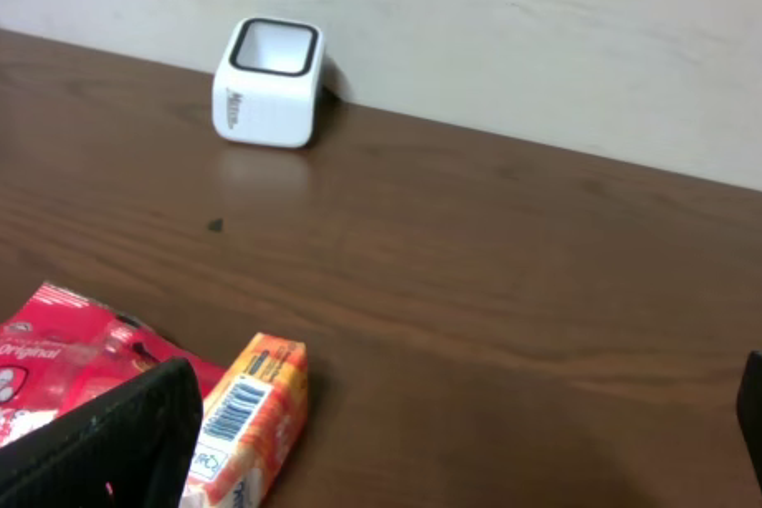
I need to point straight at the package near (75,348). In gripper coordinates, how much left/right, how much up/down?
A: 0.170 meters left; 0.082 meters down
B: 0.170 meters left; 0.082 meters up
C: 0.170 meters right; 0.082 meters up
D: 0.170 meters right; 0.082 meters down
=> A
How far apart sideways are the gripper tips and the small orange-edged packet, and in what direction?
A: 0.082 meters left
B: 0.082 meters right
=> A
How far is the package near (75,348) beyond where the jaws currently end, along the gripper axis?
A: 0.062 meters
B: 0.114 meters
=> B
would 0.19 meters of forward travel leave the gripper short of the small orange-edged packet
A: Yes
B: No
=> B
